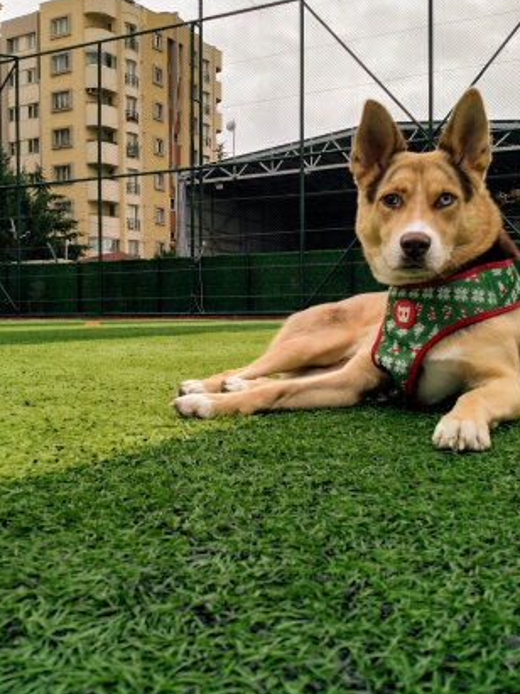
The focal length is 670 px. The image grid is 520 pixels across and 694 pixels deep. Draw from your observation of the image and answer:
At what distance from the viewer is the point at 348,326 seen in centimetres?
291

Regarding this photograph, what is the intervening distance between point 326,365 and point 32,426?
128cm

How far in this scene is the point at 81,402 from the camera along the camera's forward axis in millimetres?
2583

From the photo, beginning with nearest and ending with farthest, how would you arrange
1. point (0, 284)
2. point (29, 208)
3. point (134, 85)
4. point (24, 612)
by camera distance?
1. point (24, 612)
2. point (0, 284)
3. point (29, 208)
4. point (134, 85)

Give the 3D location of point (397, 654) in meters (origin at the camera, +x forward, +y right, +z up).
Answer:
(0.76, 0.15, -0.33)

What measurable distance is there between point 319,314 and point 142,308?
13919mm

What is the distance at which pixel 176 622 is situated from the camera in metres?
0.82

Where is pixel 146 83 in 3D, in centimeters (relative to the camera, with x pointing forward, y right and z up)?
(3820, -675, 1561)

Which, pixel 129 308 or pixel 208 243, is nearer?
pixel 129 308

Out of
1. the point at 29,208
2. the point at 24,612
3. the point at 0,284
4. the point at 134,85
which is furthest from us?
the point at 134,85

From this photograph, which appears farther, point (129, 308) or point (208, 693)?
point (129, 308)

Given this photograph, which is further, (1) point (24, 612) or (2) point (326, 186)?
(2) point (326, 186)

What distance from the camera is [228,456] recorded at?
1677mm

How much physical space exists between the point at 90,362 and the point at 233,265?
11447mm

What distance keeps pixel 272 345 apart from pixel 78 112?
36981 mm

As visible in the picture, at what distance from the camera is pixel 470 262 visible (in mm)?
2283

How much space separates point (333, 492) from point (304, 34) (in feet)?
42.5

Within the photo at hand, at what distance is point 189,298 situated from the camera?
15.3 m

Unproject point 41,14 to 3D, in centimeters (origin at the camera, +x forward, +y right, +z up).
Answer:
(3819, -1316, 2001)

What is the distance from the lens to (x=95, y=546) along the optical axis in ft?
3.50

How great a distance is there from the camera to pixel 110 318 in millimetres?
15190

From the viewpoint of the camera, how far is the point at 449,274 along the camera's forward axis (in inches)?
89.2

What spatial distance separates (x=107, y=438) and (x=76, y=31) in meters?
41.7
